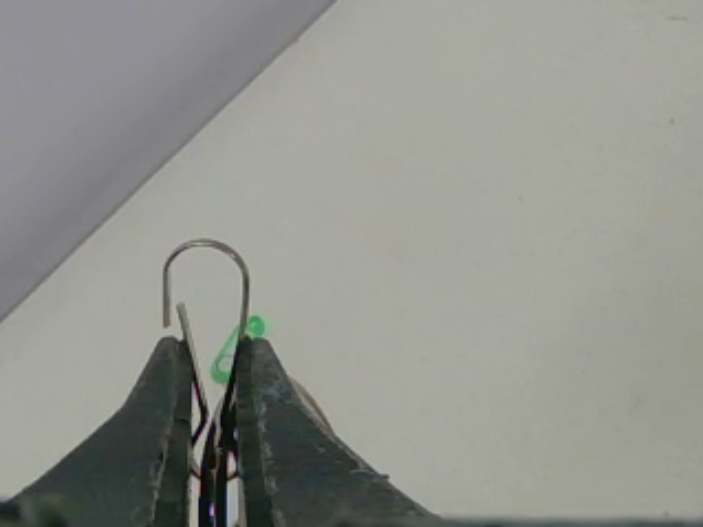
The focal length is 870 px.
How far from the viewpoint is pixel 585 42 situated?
0.565 meters

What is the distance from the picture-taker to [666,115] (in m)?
0.499

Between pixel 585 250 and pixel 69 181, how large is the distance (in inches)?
16.45

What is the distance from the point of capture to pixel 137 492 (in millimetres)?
81

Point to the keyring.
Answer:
(206, 270)

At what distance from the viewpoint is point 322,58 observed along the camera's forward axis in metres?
0.689

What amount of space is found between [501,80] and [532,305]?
183 mm

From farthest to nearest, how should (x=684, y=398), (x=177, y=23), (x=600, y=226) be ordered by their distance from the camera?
(x=177, y=23) → (x=600, y=226) → (x=684, y=398)

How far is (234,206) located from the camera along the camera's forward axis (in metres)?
0.625

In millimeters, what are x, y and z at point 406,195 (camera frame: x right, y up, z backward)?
(33, 43, -554)

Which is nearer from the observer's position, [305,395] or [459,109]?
[305,395]

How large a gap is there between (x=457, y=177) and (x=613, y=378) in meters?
0.172

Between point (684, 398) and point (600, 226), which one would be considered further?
point (600, 226)

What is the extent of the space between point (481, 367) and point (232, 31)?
1.310ft

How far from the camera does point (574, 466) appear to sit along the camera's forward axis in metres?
0.401

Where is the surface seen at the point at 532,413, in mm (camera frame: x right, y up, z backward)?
(84, -71, -425)

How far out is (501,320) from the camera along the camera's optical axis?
0.464 m

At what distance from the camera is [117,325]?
1.984 feet
